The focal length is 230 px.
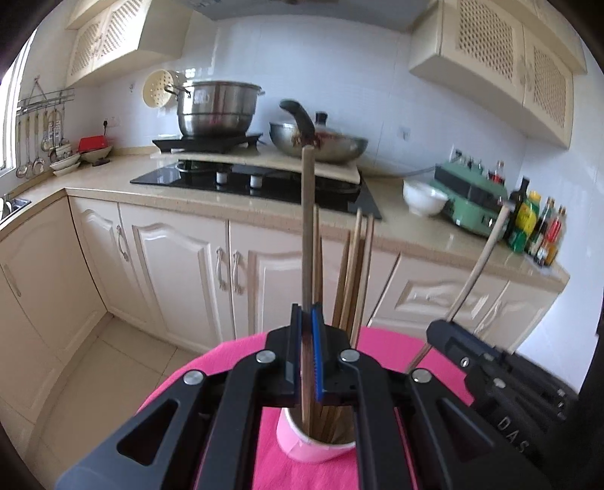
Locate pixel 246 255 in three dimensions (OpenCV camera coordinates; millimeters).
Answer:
(-143, 8, 570)

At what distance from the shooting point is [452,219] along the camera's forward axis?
627mm

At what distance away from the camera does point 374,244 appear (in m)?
0.495

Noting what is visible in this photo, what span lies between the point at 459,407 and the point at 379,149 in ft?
3.355

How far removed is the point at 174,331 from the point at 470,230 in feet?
3.887

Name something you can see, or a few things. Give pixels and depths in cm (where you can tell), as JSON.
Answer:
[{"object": "kitchen counter", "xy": [415, 234], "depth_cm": 52.6}, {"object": "pale cup", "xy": [317, 446], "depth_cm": 12.1}, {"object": "steel pot", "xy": [217, 109], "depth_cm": 57.3}, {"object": "round pink-covered table", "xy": [217, 359], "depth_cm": 27.7}, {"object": "hob", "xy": [264, 181]}, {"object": "wok", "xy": [321, 141], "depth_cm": 55.5}]

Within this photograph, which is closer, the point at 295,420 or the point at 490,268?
the point at 295,420

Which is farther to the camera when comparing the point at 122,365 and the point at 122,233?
the point at 122,365

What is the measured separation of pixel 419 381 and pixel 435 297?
1.966ft

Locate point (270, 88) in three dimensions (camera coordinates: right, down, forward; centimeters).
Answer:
(-14.7, -71.5, 81.8)

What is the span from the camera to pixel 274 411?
0.752ft

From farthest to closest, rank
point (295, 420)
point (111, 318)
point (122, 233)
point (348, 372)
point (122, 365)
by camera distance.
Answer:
point (111, 318), point (122, 365), point (122, 233), point (295, 420), point (348, 372)

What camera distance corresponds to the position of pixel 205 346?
854 mm

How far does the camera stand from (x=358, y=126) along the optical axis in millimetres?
863

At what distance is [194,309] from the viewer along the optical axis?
73.2 cm

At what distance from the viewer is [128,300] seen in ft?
2.627

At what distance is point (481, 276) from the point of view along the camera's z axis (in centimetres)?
50.0

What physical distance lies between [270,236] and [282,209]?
0.221 feet
